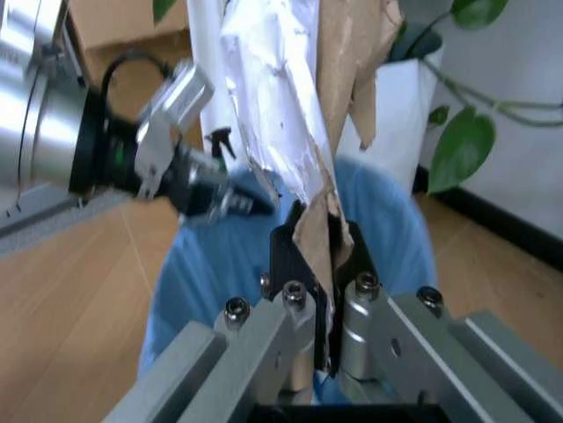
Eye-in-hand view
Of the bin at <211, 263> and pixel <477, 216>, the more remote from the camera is pixel <477, 216>.
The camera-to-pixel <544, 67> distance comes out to 65 centimetres.
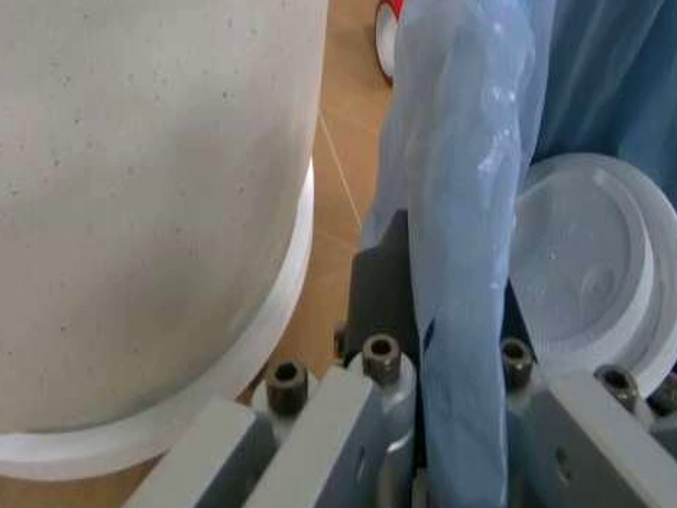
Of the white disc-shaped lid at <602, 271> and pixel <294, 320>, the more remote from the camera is pixel <294, 320>.
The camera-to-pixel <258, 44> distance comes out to 21 centimetres.
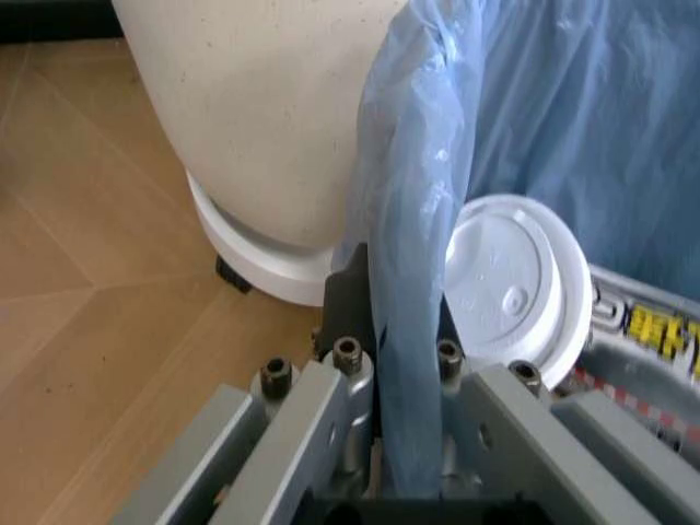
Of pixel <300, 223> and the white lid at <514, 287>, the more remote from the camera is pixel <300, 223>.
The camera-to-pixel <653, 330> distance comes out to 15 centimetres.
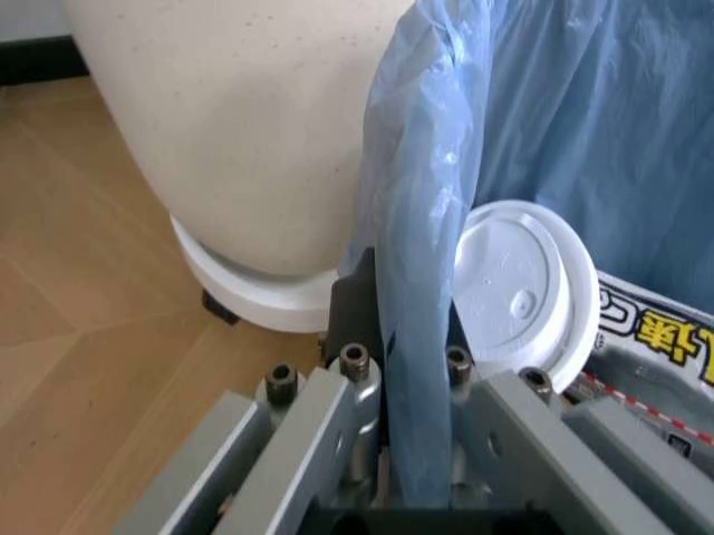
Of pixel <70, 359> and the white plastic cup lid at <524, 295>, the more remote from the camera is pixel <70, 359>.
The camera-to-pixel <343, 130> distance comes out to 25 centimetres.
